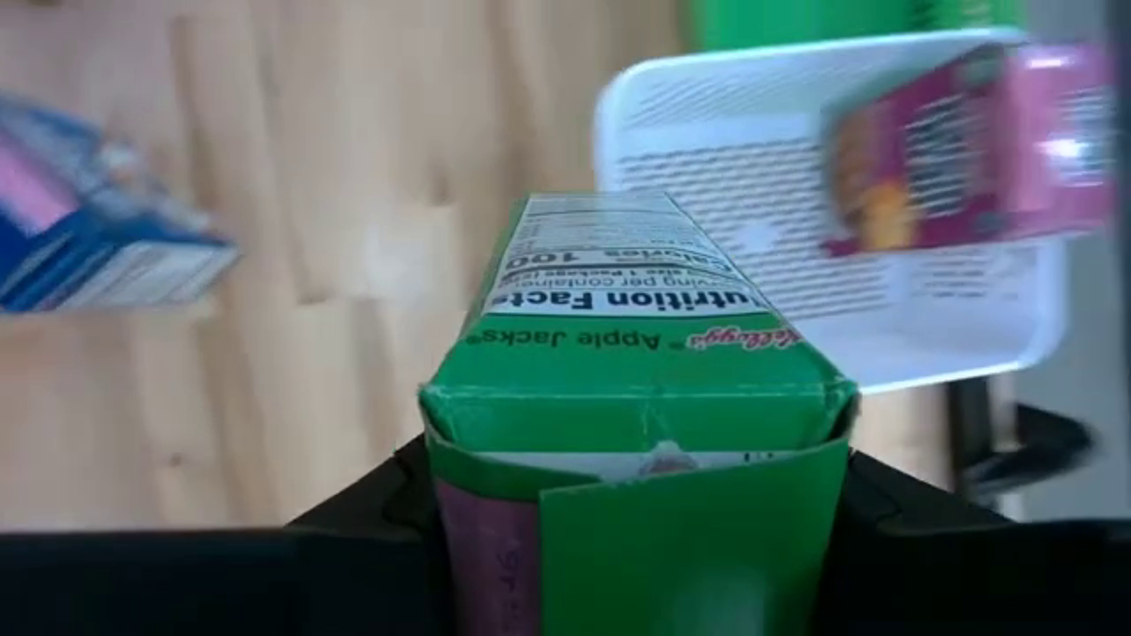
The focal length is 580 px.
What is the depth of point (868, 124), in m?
0.286
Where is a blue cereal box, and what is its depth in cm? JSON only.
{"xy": [108, 246], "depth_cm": 19.4}
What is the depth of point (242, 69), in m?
0.294
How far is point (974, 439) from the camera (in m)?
0.331
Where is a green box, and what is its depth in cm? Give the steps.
Position in the image: (638, 407)
Edges: (425, 414), (852, 414)
Apparent size = 852 − 425 = 427 px
True size ≈ 4.3 cm
Depth = focal length × true size ÷ apparent size = 580 × 4.3 ÷ 427 = 5.8 cm
